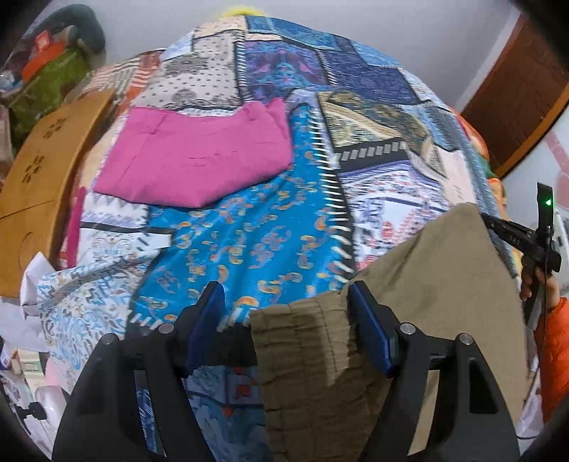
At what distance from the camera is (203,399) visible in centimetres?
12.4

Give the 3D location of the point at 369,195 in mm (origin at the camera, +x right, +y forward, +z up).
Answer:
(70, 173, 28)

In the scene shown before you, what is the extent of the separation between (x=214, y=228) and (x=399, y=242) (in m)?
0.164

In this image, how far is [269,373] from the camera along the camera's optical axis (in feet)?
0.281

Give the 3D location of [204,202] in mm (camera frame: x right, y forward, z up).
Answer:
(-88, 223, 29)

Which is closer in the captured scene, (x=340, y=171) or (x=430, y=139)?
(x=340, y=171)

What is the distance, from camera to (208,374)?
12.8 cm

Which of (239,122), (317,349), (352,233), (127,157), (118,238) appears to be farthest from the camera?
(239,122)

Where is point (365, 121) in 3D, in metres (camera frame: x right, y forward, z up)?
(0.099, 0.235, 0.133)

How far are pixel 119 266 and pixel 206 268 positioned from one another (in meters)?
0.093

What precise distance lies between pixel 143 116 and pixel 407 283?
392mm

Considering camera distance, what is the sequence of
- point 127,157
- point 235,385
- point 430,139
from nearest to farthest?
point 235,385 < point 127,157 < point 430,139

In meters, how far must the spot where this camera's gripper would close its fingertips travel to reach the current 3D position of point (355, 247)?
0.058

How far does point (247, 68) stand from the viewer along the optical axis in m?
0.361

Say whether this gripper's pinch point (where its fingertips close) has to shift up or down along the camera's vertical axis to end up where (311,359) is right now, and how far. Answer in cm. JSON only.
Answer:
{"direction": "down", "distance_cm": 2.6}

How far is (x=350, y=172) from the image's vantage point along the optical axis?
208 mm

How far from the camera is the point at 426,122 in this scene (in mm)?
345

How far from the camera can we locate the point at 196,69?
315 millimetres

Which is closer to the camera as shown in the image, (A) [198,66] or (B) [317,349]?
(B) [317,349]

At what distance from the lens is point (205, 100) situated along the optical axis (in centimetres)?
31.0

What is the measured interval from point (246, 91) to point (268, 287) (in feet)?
1.173

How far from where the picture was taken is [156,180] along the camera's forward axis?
21.3cm

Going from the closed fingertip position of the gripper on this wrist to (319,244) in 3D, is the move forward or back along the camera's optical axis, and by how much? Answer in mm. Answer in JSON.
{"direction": "forward", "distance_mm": 27}

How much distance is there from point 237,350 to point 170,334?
0.240 ft

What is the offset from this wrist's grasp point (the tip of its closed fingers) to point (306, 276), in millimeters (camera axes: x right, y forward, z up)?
(14, 15, 3)

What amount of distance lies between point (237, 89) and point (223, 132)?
0.163 meters

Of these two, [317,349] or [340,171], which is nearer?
[317,349]
